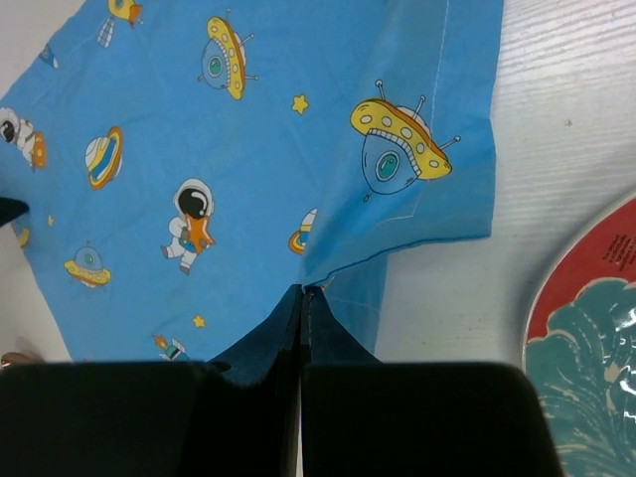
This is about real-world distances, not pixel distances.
The Euclidean distance from the spot at pixel x=191, y=134 to the spot at pixel x=568, y=387 measures 294 mm.
Looking through the camera, the spot at pixel x=191, y=134 is about 296 mm away.
The camera sees the spot at pixel x=568, y=387 at a depth of 210 mm.
Comparing the spot at pixel x=462, y=108 with the spot at pixel x=440, y=353, the nearer to the camera is the spot at pixel x=462, y=108.
The camera depth at the spot at pixel x=143, y=386 is 32 mm.
